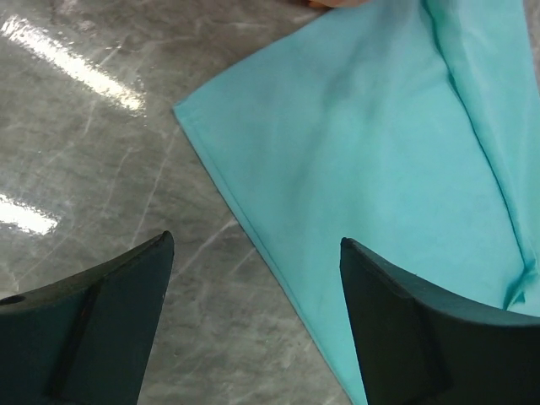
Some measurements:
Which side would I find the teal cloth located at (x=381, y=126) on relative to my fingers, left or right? right
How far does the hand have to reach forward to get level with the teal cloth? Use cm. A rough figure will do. approximately 15 centimeters
